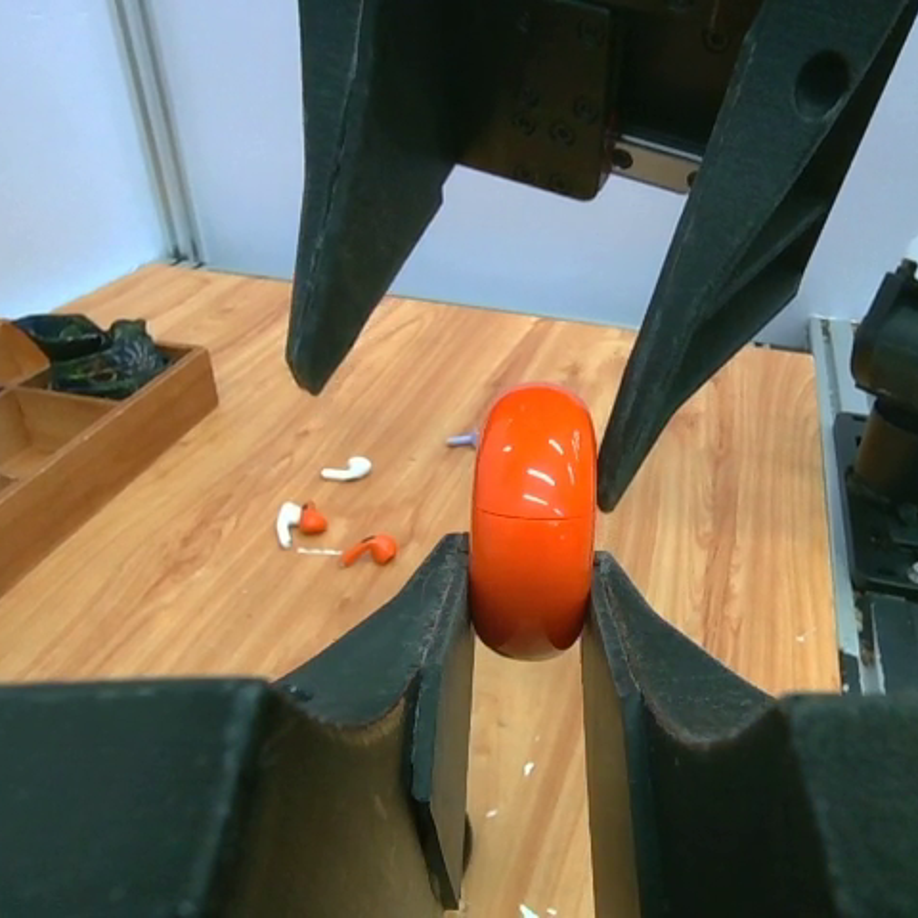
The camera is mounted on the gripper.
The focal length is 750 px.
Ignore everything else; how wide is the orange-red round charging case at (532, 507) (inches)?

about 0.7 inches

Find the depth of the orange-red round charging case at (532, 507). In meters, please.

about 0.112 meters

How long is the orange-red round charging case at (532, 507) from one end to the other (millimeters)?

about 44 millimeters

